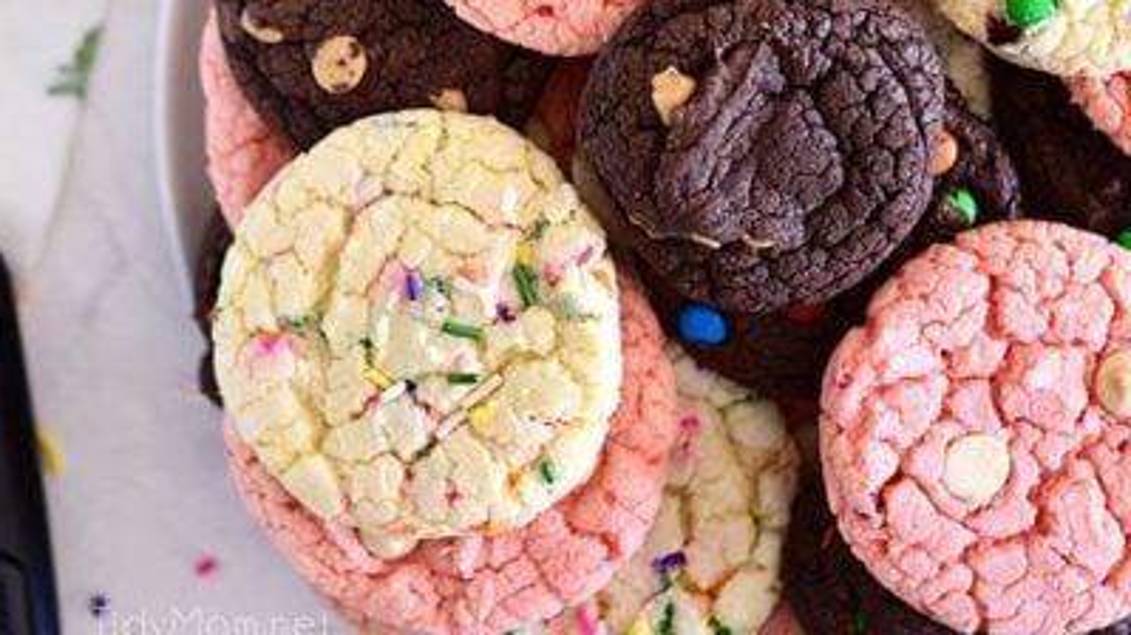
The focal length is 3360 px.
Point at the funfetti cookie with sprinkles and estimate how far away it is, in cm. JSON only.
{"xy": [420, 327], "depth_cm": 53.0}
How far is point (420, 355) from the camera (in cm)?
52.9
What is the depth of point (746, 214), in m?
0.516
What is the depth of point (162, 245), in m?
0.617
